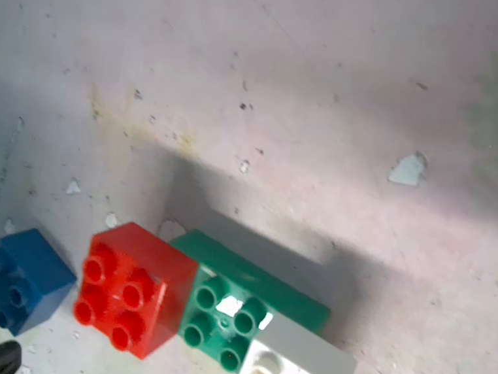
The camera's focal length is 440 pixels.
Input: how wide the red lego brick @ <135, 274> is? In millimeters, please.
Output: around 37 millimetres
